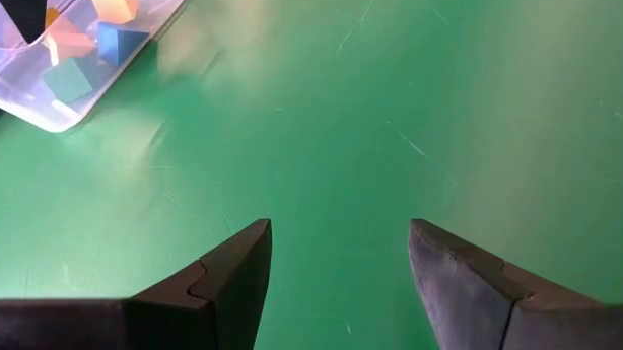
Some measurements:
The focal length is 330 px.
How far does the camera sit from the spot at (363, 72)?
about 19.8 centimeters
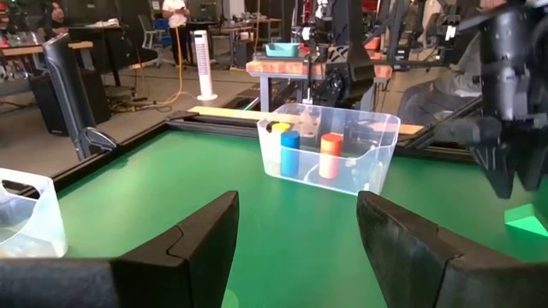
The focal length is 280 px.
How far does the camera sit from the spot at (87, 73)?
about 314.6 centimeters
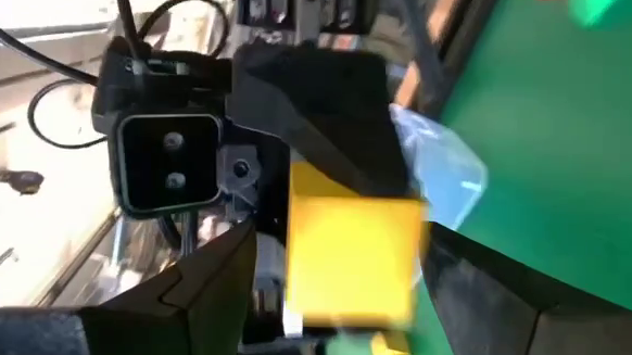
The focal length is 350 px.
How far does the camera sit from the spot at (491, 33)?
about 40.4 centimeters
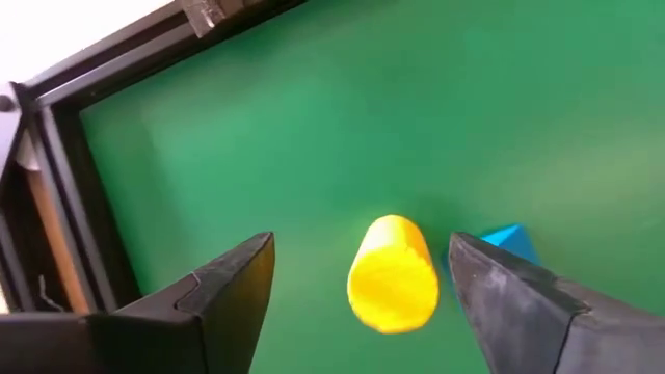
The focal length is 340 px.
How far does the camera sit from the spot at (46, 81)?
about 18.7 centimeters
